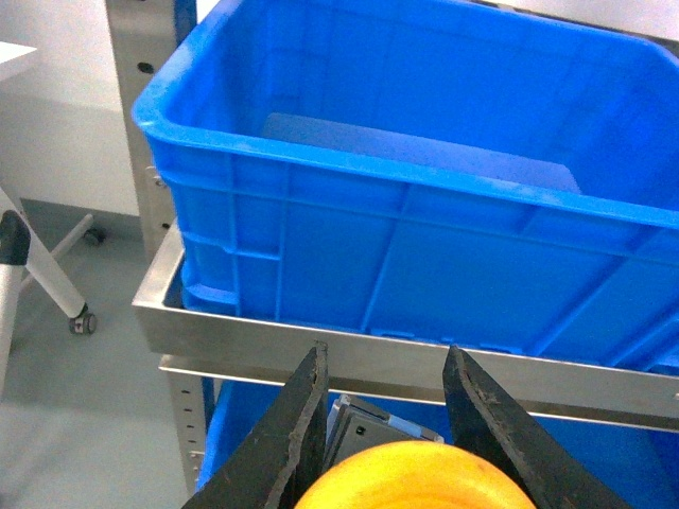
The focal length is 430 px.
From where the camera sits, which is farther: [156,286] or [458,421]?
[156,286]

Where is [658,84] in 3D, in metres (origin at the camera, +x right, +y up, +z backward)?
(0.299, 0.175, -0.410)

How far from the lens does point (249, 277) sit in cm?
27.3

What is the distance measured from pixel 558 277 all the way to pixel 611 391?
163 mm

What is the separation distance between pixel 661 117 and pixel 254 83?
0.39 m

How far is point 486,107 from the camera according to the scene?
499 millimetres

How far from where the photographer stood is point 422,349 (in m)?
0.32

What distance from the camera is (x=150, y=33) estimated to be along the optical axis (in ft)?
1.00

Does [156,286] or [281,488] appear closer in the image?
[281,488]

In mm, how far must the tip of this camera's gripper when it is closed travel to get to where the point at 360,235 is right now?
143

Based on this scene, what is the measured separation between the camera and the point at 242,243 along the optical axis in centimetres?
25.1

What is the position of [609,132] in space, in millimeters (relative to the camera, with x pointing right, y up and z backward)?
(285, 145, -463)

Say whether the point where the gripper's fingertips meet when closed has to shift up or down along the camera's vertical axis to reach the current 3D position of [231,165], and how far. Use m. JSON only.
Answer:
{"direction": "up", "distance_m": 0.072}

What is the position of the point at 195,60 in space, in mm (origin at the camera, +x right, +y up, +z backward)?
(-91, 123, -257)

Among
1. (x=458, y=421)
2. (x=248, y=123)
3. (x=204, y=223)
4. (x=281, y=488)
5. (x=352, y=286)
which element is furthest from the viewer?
(x=248, y=123)

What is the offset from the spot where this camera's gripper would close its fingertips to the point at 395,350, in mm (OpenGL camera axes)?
(26, -40, -215)

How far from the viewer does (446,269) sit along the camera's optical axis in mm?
259

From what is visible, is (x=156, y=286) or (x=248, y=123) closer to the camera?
(x=156, y=286)

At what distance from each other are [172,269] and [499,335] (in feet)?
0.81

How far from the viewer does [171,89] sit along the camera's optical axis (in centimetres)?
22.9

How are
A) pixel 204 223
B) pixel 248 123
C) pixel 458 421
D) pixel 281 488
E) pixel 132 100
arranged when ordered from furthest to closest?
pixel 248 123 → pixel 132 100 → pixel 204 223 → pixel 458 421 → pixel 281 488

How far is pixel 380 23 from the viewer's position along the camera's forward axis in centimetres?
43.7

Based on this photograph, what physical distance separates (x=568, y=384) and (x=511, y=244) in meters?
0.18

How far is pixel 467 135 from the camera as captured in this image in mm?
527

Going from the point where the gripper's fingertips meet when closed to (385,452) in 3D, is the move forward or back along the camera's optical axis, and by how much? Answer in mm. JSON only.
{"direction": "back", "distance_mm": 35}

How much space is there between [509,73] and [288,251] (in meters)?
0.36
